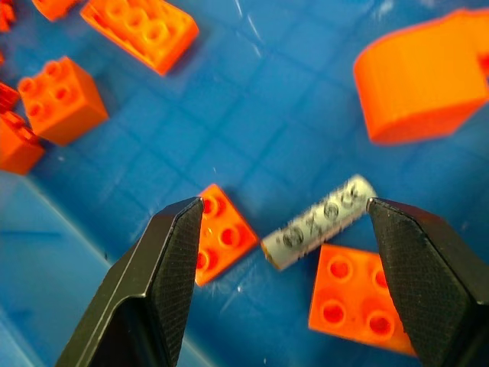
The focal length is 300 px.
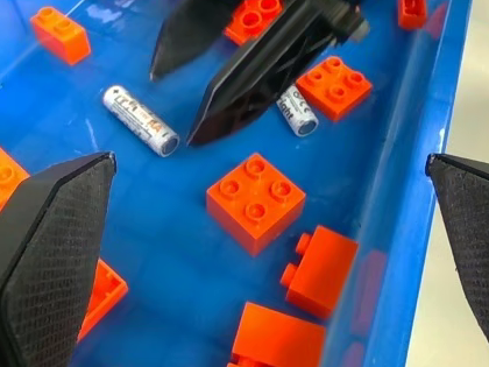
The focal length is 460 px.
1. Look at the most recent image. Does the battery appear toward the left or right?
Left
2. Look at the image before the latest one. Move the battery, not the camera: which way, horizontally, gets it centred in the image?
Left
